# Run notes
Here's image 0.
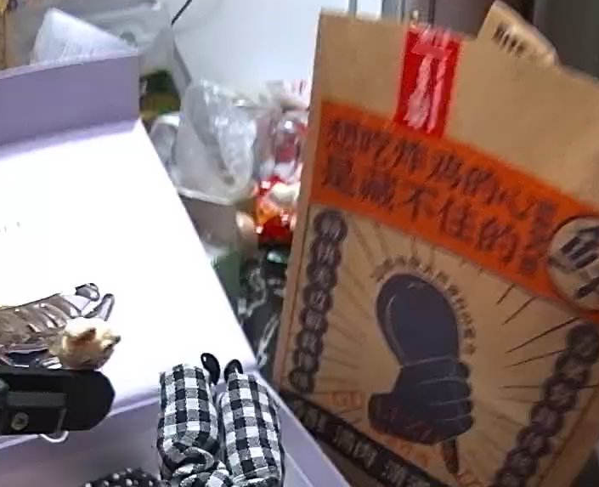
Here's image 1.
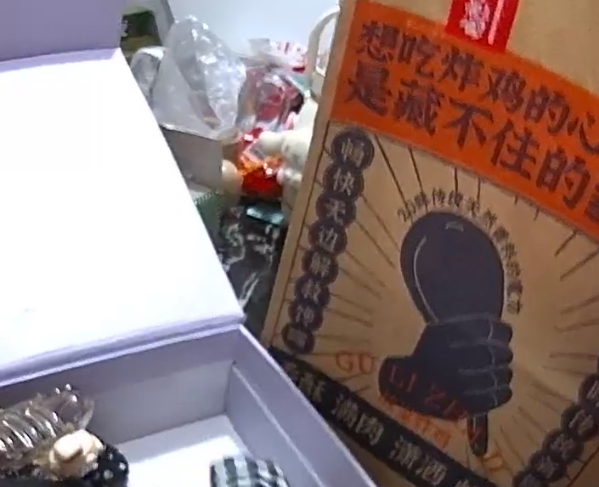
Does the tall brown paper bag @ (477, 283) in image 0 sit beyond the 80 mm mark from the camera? yes
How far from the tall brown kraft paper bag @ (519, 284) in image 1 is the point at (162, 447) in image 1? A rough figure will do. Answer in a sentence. The distance of the point at (162, 447) in image 1 from the tall brown kraft paper bag @ (519, 284) in image 1 is about 171 mm.
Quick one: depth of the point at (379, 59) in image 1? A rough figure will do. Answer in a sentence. The point at (379, 59) in image 1 sits 168 mm from the camera.
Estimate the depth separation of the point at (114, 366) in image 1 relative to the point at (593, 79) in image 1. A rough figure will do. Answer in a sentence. The point at (114, 366) in image 1 is farther from the camera than the point at (593, 79) in image 1 by 68 mm.
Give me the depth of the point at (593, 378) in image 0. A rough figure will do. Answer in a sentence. Measured from the camera, the point at (593, 378) in image 0 is 168 mm away.
